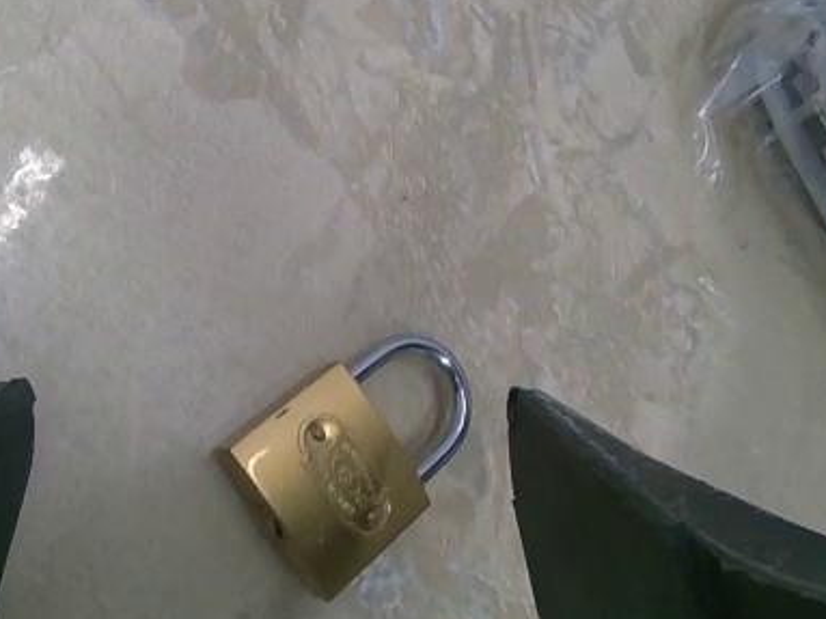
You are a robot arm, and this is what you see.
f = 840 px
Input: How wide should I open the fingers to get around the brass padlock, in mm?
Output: 36
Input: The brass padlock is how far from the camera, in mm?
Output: 166
